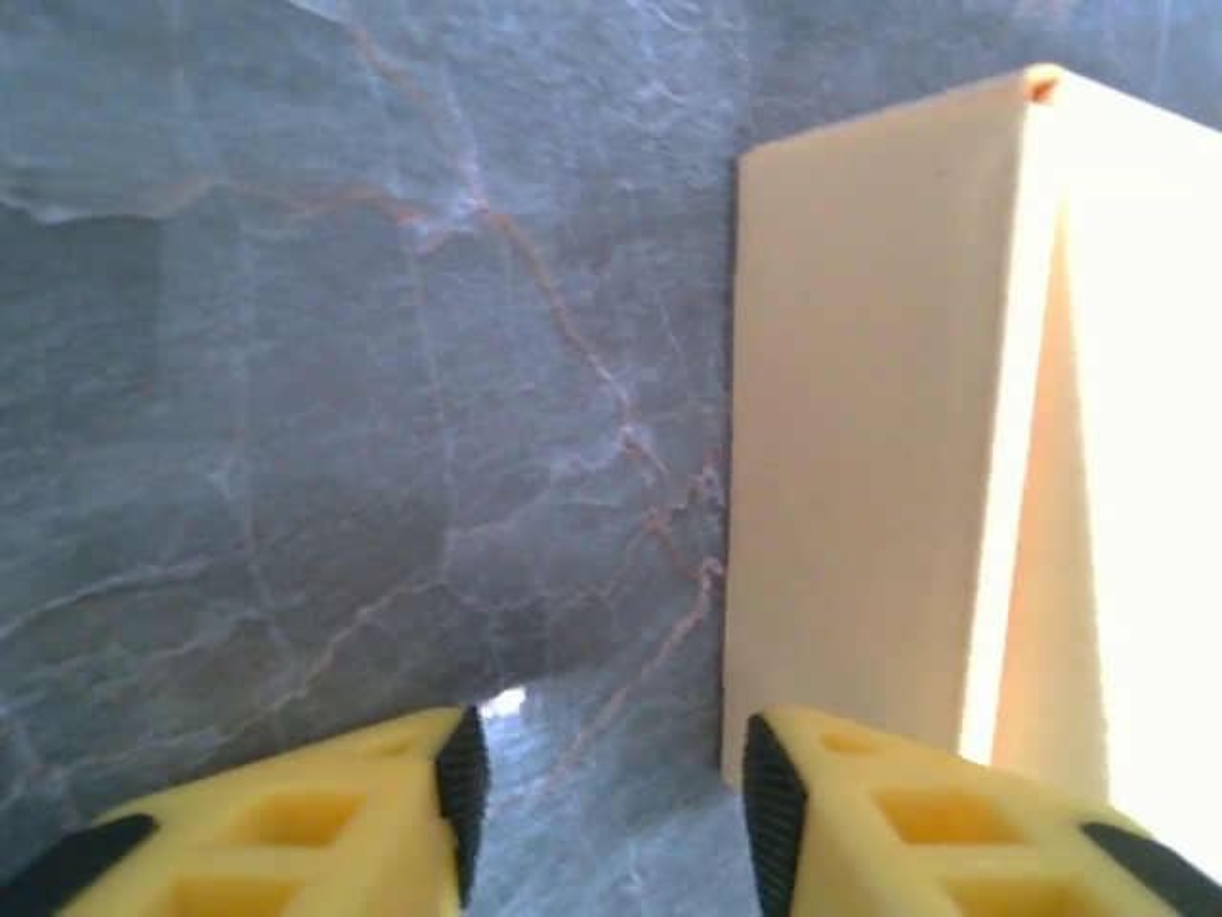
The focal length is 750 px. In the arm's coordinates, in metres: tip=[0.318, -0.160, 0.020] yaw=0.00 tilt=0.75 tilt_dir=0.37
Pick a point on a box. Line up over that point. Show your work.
Box: pixel (879, 440)
Where the gripper would land: (555, 702)
Offset right in the picture ~ 0.030 m
Offset up in the picture ~ 0.036 m
Picture right, in the arm's axes = (cos(yaw), sin(yaw)) = (cos(0.00), sin(0.00)) = (1.000, 0.000)
Picture up, in the arm's axes = (-sin(yaw), cos(yaw)) = (0.000, 1.000)
Move = offset right * picture right + offset up * picture up = 0.030 * (1.000, 0.000) + 0.036 * (0.000, 1.000) = (0.030, 0.036) m
Goal = tip + move = (0.318, -0.160) + (0.030, 0.036) = (0.348, -0.124) m
Length of the move = sqrt(0.030**2 + 0.036**2) = 0.047 m
Already lined up (within 0.02 m)? 0.047 >= 0.02, so no
